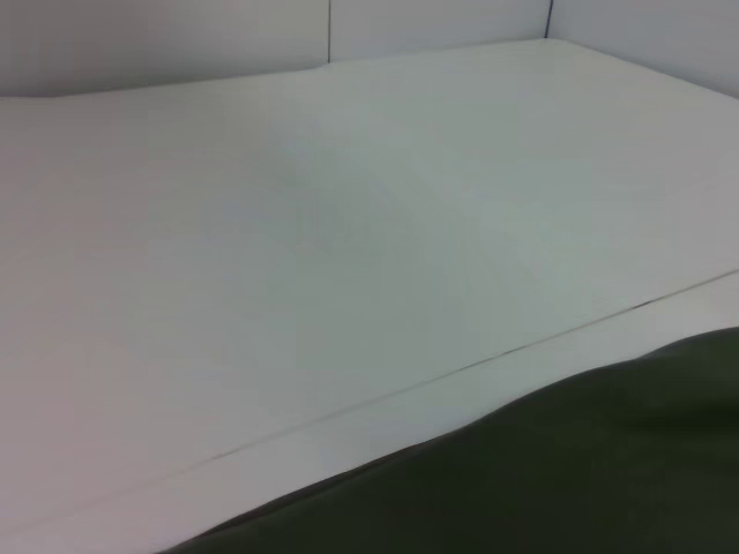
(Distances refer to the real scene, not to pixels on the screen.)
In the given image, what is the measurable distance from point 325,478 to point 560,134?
1.706 feet

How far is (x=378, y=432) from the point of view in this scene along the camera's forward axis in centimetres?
34.8

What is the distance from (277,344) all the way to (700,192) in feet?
1.374

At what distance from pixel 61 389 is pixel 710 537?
0.313 m

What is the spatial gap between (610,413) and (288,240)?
25.2 cm

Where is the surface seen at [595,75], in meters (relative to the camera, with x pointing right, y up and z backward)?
(0.300, 0.267, -0.917)

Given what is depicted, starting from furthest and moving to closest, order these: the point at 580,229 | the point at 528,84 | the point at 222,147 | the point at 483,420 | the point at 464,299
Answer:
the point at 528,84 > the point at 222,147 > the point at 580,229 > the point at 464,299 > the point at 483,420

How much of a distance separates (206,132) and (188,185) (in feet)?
0.401

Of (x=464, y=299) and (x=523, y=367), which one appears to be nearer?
(x=523, y=367)

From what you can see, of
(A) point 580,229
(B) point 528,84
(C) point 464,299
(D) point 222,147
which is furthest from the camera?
(B) point 528,84

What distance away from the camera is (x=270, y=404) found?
0.362 metres

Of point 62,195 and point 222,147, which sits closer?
point 62,195

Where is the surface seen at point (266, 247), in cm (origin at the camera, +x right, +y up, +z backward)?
(-6.8, 2.4, -49.8)

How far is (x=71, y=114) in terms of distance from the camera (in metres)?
0.702

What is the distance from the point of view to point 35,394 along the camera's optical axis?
361 mm

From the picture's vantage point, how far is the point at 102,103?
28.94 inches

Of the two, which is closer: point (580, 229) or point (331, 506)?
point (331, 506)

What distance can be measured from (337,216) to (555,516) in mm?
302

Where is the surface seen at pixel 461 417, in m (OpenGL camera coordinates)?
(0.050, -0.069, -0.360)

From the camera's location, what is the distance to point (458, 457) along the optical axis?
0.333 metres

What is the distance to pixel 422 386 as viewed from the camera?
37.9cm

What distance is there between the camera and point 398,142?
684 mm

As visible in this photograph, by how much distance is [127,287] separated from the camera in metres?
0.447
